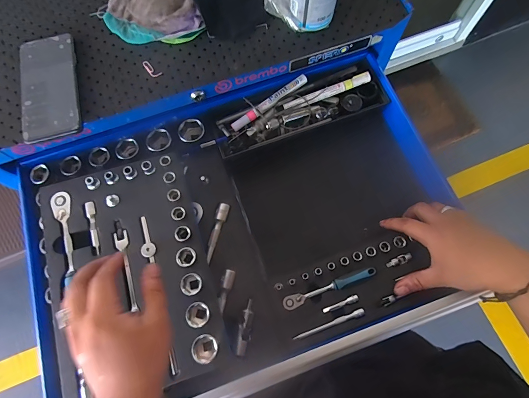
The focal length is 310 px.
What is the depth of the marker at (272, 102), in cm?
49.1
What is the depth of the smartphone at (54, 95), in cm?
42.2
